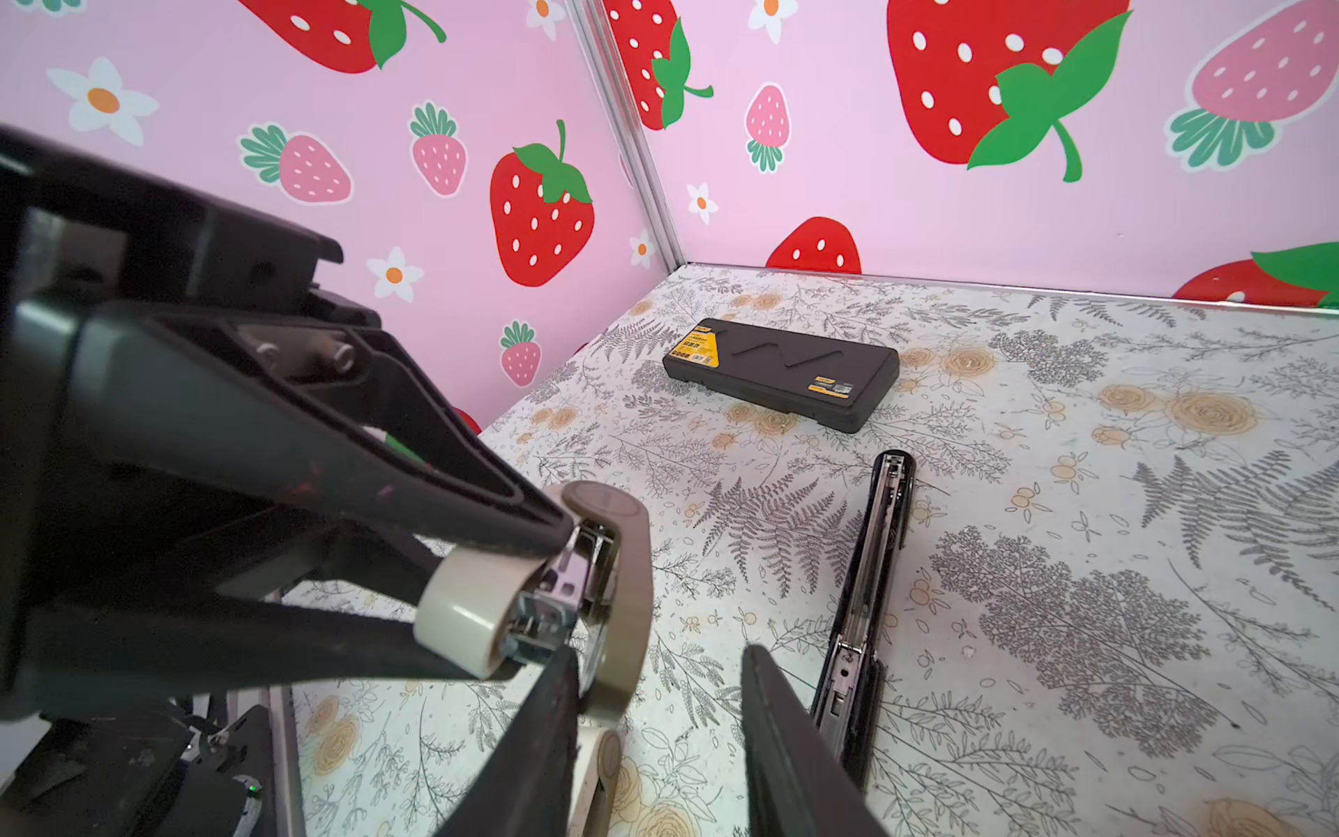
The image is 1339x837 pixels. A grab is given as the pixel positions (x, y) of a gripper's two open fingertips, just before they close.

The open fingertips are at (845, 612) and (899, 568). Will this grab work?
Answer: No

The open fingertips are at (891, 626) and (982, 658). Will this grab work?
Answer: No

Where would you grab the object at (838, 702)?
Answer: [[836, 580], [911, 601]]

